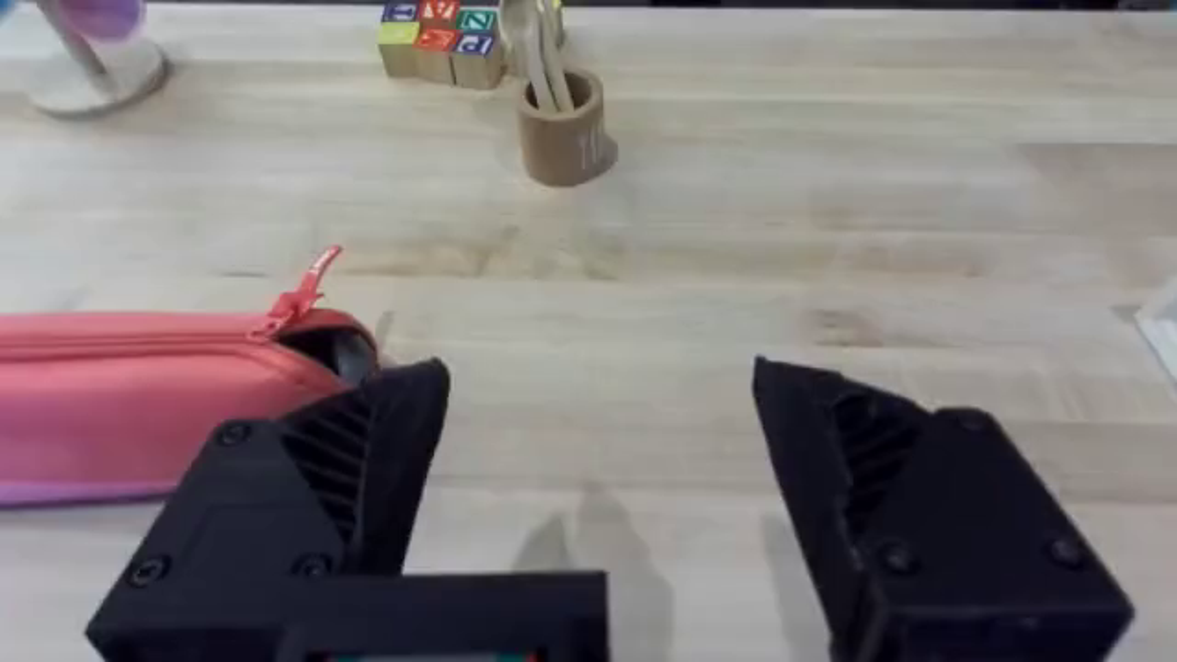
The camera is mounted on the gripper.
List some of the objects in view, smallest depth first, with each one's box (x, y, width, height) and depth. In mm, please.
1. pink pencil case: [0, 246, 379, 260]; 290 mm
2. wooden spoon: [539, 0, 37, 112]; 437 mm
3. brown wooden cup: [517, 68, 101, 118]; 441 mm
4. wooden alphabet block: [452, 33, 54, 57]; 512 mm
5. wooden alphabet block: [414, 28, 46, 57]; 515 mm
6. wooden alphabet block: [377, 22, 42, 55]; 519 mm
7. white round stand: [29, 39, 140, 81]; 536 mm

